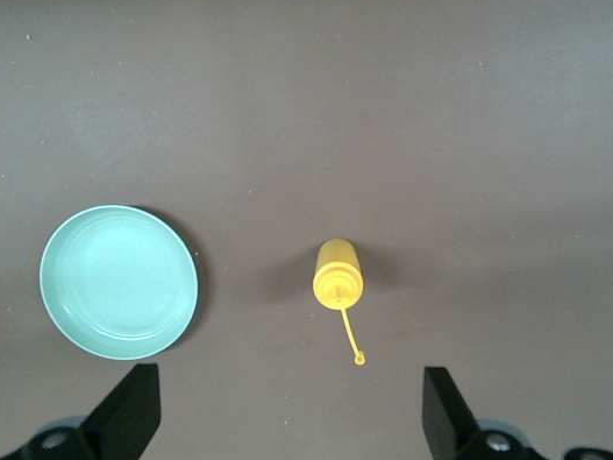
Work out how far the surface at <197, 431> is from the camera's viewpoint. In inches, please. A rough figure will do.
25 inches.
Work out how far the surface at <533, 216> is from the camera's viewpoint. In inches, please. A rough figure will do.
21 inches.
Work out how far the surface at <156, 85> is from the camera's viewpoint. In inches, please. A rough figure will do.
22 inches.
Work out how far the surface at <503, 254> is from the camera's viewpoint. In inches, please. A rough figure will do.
22 inches.
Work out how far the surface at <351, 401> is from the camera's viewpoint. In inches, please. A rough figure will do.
24 inches.
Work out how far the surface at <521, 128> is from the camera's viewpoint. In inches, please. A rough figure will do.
21 inches.
